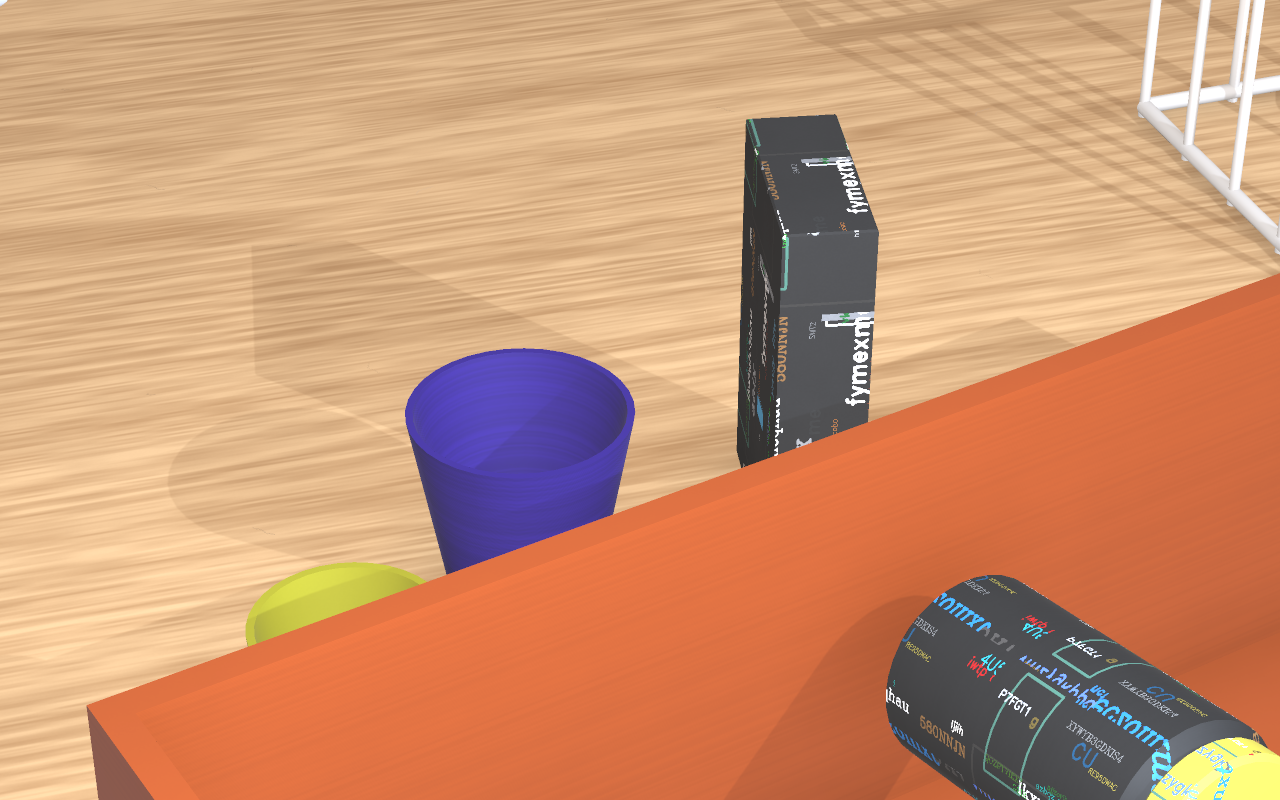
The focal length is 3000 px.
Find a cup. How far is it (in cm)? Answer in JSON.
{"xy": [517, 435], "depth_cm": 123.2}
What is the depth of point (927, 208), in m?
1.47
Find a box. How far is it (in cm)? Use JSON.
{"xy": [803, 287], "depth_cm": 114.0}
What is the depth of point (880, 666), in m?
1.06
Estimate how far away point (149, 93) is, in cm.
155.8
